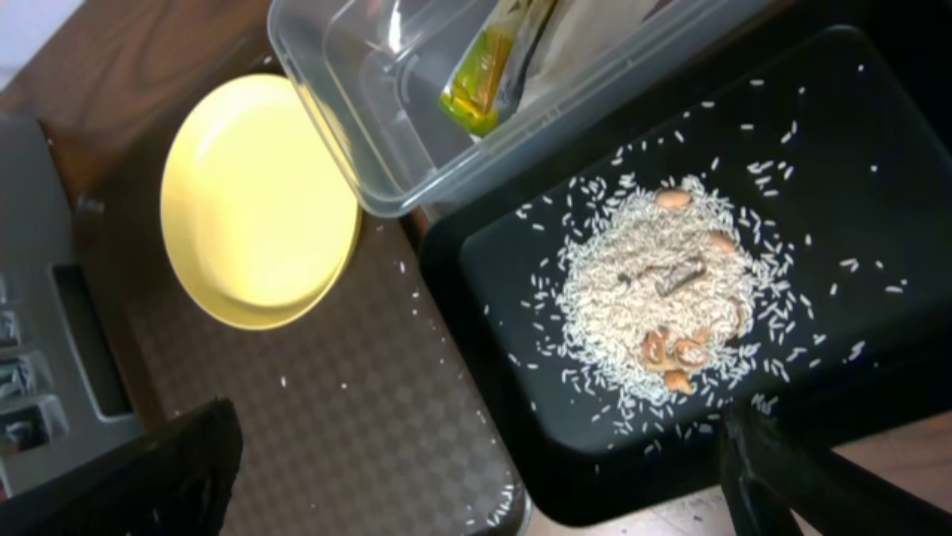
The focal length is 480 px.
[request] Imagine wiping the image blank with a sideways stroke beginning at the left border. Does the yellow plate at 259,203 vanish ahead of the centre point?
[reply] Yes.
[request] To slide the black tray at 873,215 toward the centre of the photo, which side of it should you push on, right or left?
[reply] Right.
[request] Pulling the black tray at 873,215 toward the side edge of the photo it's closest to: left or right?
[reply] Right.
